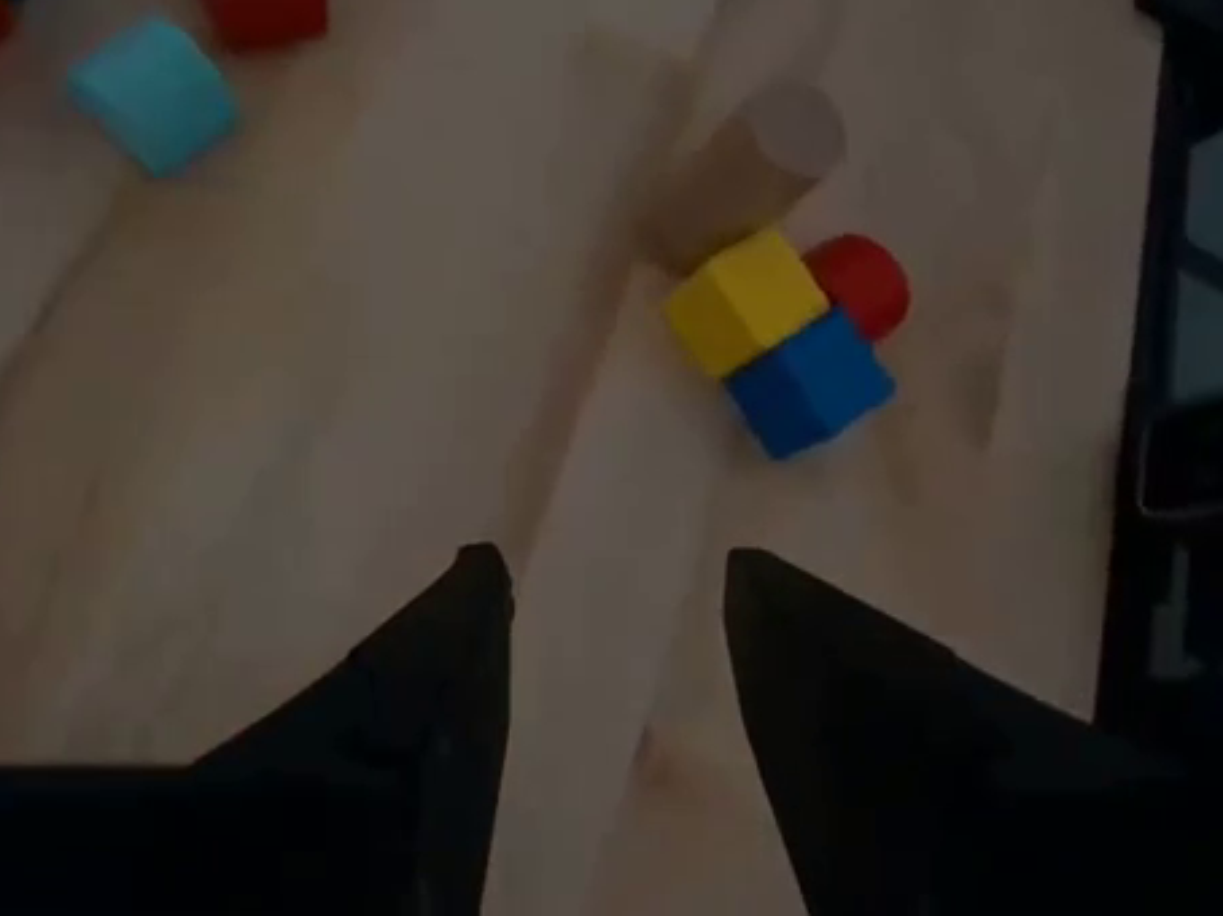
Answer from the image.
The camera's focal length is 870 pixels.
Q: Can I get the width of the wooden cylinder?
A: 1.2 in.
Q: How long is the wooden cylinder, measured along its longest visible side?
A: 2.7 in.
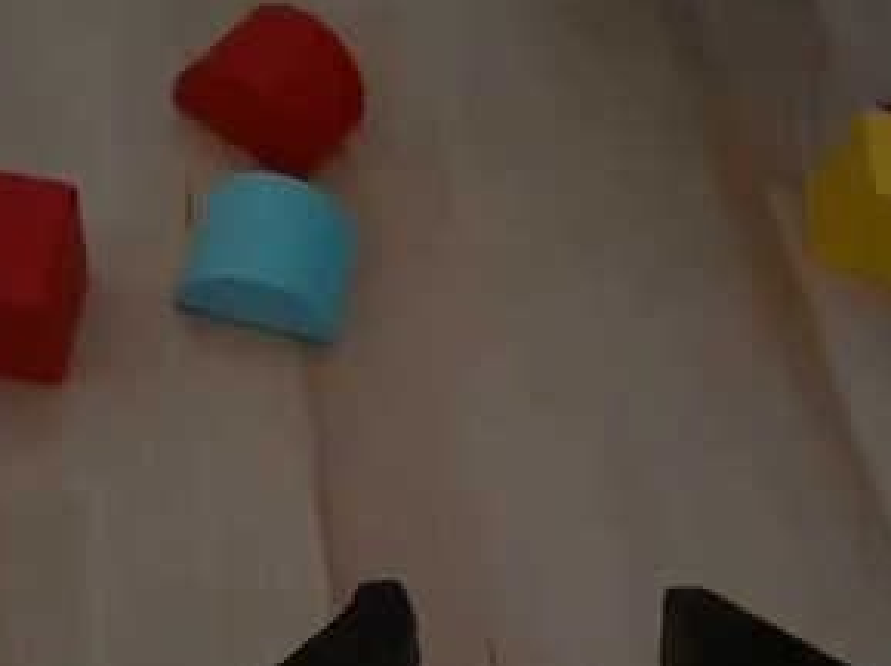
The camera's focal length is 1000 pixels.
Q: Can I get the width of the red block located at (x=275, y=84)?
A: 1.5 in.
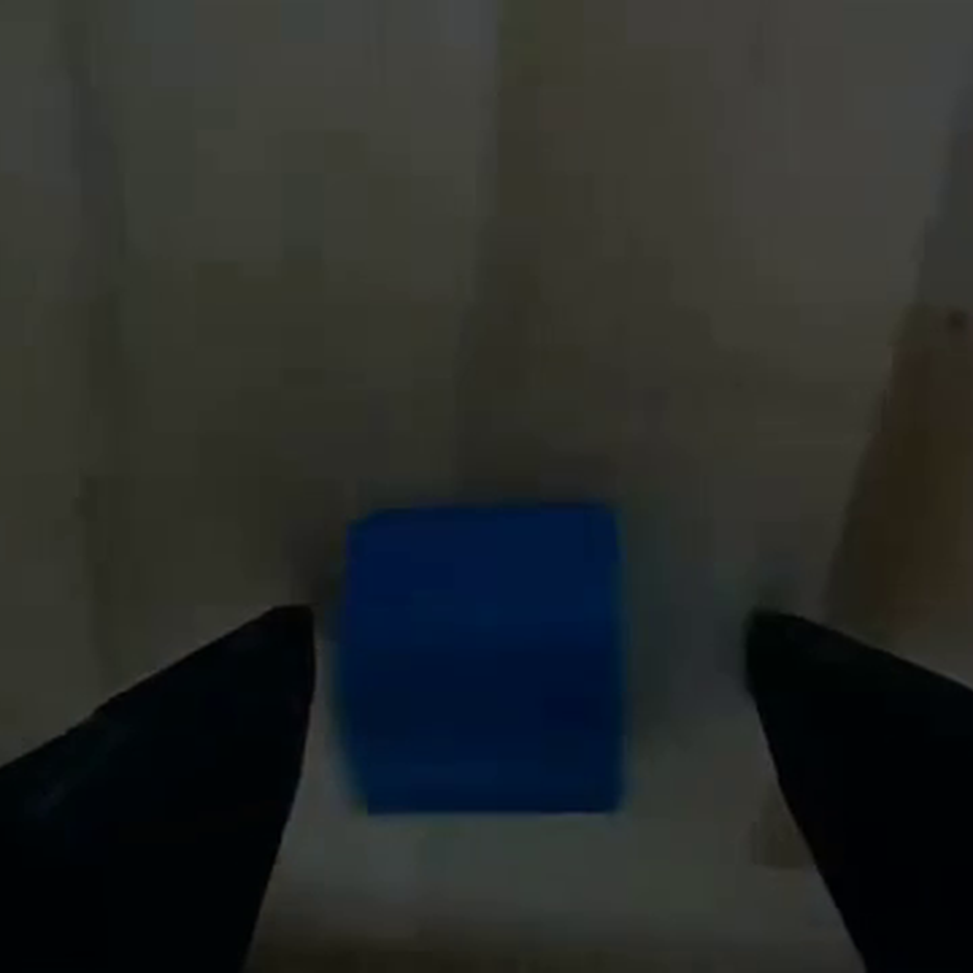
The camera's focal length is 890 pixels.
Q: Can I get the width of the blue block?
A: 1.2 in.
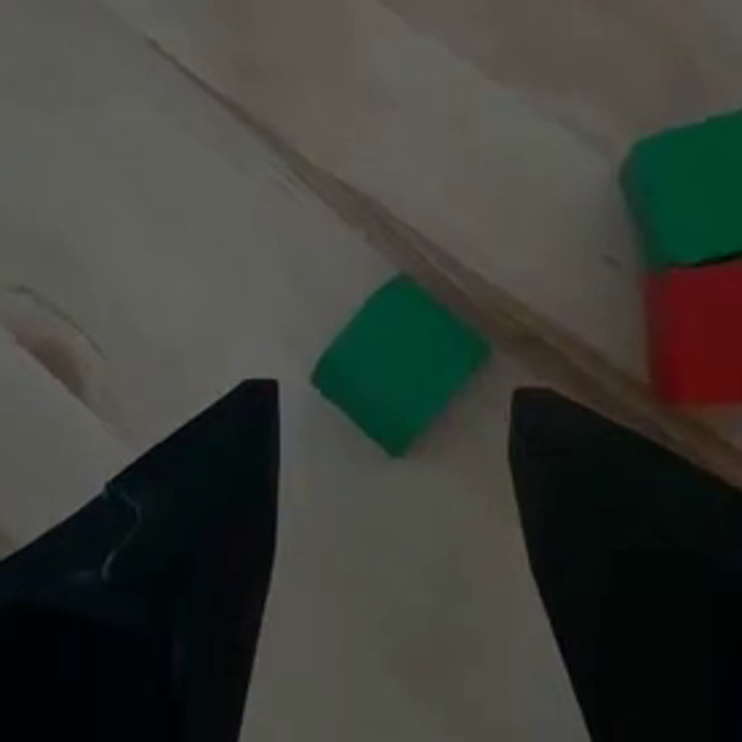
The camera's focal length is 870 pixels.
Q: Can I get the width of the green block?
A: 1.2 in.
